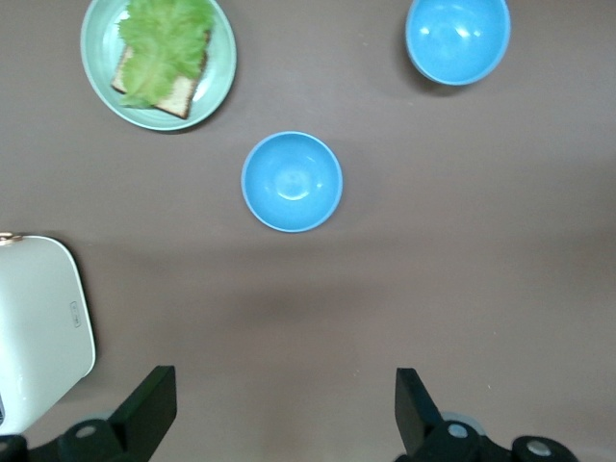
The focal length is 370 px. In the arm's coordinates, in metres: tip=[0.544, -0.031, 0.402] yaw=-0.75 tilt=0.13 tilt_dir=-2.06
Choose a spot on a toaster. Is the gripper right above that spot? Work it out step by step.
Toaster: pixel (38, 322)
Spot straight below the gripper: (294, 223)
Offset right in the picture ≈ -0.316 m
Offset up in the picture ≈ -0.100 m
Picture right, in the arm's axes = (cos(yaw), sin(yaw)) = (cos(-0.75), sin(-0.75)) = (0.732, -0.682)
Picture up, in the arm's axes = (-sin(yaw), cos(yaw)) = (0.682, 0.732)
Move = offset right × picture right + offset up × picture up = -0.316 × (0.732, -0.682) + (-0.100) × (0.682, 0.732) = (-0.300, 0.142) m
Goal = tip + move = (0.544, -0.031) + (-0.300, 0.142) = (0.244, 0.111) m
Distance to move = √((-0.300)² + 0.142²) = 0.332 m
Lined up (within 0.02 m)? 0.332 ≥ 0.02, so no
